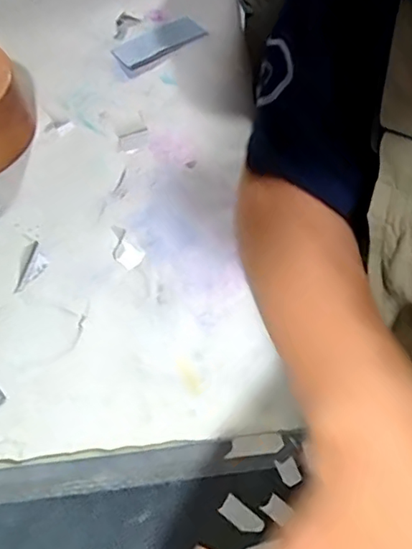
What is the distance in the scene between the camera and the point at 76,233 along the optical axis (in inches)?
23.07

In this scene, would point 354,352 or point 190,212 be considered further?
point 190,212

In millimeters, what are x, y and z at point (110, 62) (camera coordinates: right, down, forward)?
(-128, -287, 726)

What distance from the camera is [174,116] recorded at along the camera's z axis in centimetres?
65.4

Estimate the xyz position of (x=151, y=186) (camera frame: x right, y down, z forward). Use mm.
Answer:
(-61, -98, 610)

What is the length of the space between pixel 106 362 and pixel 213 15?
1.660 ft

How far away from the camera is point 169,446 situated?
0.471 meters

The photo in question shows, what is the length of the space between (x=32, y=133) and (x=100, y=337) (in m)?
0.288

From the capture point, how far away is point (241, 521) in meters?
0.434

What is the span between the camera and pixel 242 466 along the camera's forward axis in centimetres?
45.2

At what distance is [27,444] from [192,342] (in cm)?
16.2

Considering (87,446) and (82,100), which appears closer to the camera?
(87,446)

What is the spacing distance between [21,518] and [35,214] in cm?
29.8

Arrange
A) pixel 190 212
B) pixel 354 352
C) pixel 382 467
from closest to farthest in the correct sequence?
1. pixel 382 467
2. pixel 354 352
3. pixel 190 212

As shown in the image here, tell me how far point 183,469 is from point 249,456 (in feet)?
0.179

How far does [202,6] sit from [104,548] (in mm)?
665

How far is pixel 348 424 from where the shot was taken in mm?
208

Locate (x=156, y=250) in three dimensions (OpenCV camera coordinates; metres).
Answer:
(-0.051, -0.025, 0.573)

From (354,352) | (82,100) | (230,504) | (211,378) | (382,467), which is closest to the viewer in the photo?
(382,467)

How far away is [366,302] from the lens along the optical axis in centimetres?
24.7

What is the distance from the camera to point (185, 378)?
49.9 centimetres

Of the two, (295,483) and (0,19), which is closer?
(295,483)

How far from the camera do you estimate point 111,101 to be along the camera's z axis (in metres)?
0.685
